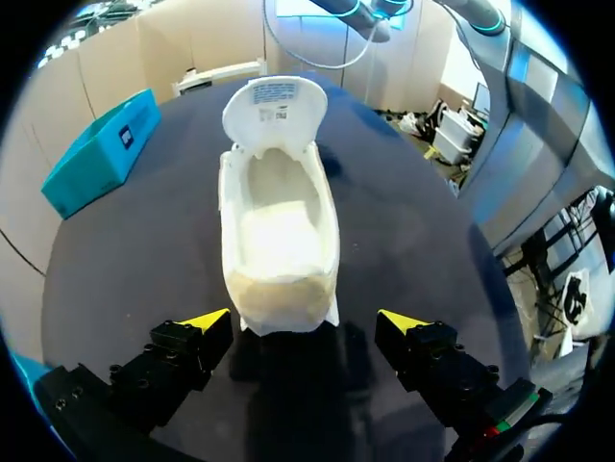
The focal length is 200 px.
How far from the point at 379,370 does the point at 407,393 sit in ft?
0.155

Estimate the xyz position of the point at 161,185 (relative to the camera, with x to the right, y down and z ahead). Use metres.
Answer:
(-0.261, -0.091, 0.293)

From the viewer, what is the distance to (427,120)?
1.964 meters

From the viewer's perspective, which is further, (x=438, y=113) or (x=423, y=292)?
(x=438, y=113)

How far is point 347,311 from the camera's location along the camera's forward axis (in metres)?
0.194

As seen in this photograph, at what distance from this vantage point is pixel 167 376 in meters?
0.042

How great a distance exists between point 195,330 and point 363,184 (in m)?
0.286

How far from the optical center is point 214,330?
82 mm

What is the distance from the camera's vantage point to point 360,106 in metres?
0.480

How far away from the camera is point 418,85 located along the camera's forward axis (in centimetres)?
175.9

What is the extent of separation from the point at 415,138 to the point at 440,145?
322 mm

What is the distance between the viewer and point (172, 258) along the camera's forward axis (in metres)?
0.218

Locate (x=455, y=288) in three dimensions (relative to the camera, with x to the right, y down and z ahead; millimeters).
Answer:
(193, 67, 203)

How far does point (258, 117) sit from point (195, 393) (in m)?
0.264

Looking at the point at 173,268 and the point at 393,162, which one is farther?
the point at 393,162

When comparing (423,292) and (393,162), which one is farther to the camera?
(393,162)

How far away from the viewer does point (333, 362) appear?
0.544 feet
